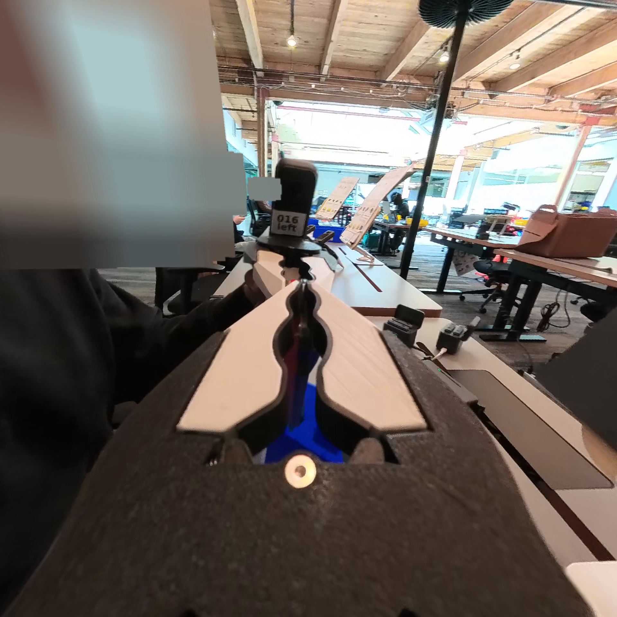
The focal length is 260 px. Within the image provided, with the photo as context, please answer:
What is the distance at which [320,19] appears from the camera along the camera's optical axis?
12.485 feet

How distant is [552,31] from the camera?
365.0cm

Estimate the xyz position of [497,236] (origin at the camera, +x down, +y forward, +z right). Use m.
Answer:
(-0.682, 2.457, 1.792)

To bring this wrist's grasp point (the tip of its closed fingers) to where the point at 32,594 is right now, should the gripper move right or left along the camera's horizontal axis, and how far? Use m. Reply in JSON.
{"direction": "left", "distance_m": 0.044}

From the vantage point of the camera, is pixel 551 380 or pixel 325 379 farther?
pixel 551 380

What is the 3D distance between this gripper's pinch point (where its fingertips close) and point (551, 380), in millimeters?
341

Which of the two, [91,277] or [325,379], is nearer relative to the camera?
[325,379]

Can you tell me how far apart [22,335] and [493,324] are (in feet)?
9.569

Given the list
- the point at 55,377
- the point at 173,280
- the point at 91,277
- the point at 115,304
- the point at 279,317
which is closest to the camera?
the point at 279,317

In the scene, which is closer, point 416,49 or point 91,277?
point 91,277

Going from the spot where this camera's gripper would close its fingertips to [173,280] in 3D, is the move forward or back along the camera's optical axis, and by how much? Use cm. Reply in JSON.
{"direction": "forward", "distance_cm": 106.9}

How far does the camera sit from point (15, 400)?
0.782 ft

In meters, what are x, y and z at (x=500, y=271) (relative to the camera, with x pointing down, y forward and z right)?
(-0.370, 2.559, 1.898)

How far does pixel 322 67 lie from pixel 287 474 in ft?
21.037

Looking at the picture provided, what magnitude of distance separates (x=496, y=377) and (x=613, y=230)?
2.038m

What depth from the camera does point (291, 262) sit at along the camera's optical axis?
0.279 meters

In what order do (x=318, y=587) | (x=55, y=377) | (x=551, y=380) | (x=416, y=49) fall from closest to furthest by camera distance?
(x=318, y=587) → (x=55, y=377) → (x=551, y=380) → (x=416, y=49)

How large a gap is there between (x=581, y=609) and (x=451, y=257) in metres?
3.576

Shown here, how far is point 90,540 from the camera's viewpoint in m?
0.046

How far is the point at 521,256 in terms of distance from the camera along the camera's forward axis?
5.817 ft

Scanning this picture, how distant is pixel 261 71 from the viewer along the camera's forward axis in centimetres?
484.9

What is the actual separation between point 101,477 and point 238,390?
0.108 ft

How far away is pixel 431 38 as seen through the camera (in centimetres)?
402.1

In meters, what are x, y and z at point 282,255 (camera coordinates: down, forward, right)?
(-0.052, 0.255, -0.026)

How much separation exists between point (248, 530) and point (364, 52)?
21.267ft

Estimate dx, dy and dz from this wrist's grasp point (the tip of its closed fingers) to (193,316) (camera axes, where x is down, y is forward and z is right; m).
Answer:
(0.027, 0.244, -0.176)

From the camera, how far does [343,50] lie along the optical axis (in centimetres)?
452.7
